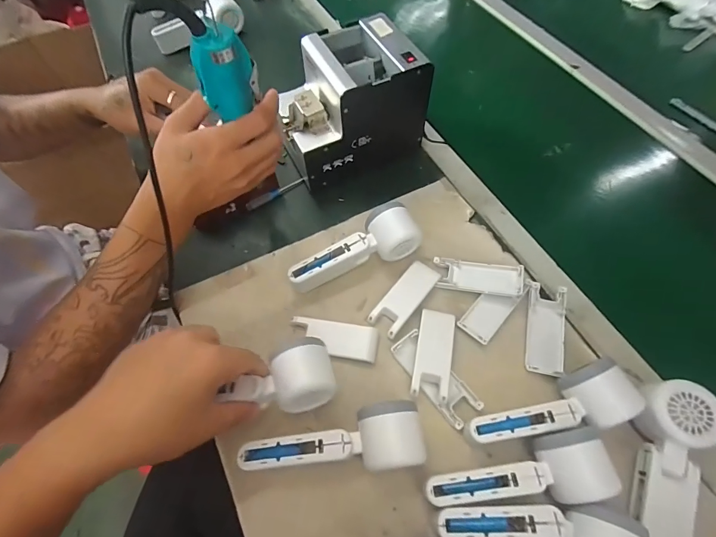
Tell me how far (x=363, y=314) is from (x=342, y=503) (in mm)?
193

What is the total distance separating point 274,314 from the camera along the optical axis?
17.32 inches

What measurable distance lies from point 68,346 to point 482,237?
474mm

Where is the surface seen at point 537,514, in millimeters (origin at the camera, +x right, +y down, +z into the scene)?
(150, 205, 304)

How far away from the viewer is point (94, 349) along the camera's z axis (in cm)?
36.2

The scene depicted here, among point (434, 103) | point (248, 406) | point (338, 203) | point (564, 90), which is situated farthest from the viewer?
point (434, 103)

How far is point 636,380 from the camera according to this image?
39.5 centimetres

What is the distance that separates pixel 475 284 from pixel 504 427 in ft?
0.543

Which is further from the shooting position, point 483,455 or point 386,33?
point 386,33

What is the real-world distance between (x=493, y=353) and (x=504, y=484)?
0.454ft

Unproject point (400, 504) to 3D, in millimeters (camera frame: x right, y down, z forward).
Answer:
(40, 219, 339)

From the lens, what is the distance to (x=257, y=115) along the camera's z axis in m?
0.353

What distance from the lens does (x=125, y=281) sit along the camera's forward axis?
0.363 metres

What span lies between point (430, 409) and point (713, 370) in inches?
21.16

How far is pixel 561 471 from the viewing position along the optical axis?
1.052ft

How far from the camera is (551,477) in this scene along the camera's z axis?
32.1 cm

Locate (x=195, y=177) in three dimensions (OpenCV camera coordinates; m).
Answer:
(-0.158, -0.088, 0.354)

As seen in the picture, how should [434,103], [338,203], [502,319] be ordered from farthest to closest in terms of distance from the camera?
1. [434,103]
2. [338,203]
3. [502,319]

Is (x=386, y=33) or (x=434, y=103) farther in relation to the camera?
(x=434, y=103)

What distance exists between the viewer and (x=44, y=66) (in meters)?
0.874

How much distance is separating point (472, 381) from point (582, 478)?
0.128 meters

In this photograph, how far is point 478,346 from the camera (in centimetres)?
41.8

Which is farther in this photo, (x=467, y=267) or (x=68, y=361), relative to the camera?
(x=467, y=267)
